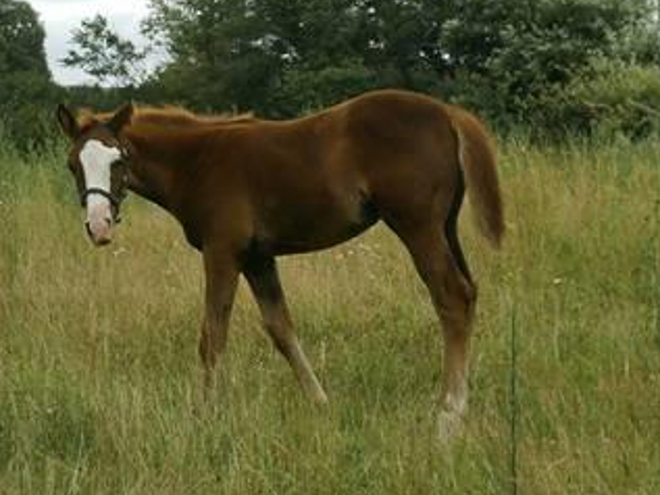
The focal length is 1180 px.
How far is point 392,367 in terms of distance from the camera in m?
6.90

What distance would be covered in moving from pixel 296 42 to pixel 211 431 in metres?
42.6

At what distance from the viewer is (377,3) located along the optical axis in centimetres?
4480

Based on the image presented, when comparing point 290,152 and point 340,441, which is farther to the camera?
point 290,152

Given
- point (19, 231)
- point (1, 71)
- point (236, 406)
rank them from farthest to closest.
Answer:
point (1, 71), point (19, 231), point (236, 406)

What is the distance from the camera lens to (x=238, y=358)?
23.3 feet

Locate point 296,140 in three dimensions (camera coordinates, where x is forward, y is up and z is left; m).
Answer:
(6.35, 0.58, 0.18)

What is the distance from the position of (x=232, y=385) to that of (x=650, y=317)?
8.89 feet

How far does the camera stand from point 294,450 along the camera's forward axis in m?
5.04

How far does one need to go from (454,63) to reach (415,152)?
34.9 meters

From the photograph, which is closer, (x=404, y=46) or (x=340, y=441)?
(x=340, y=441)

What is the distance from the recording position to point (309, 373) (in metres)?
6.36

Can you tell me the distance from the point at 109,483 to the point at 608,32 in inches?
1206

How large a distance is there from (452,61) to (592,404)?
118 ft

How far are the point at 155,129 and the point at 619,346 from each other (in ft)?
9.31

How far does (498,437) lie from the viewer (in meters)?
5.11

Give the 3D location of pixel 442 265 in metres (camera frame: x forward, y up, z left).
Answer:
(6.15, -0.09, -0.59)

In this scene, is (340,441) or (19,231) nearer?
(340,441)

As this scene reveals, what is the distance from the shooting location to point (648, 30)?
3634 cm

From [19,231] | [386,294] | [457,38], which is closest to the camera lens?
[386,294]

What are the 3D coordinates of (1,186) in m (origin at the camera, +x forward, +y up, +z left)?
(12.26, 0.64, 3.37)

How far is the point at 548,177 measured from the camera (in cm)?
1064

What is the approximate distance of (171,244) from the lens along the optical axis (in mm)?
10488
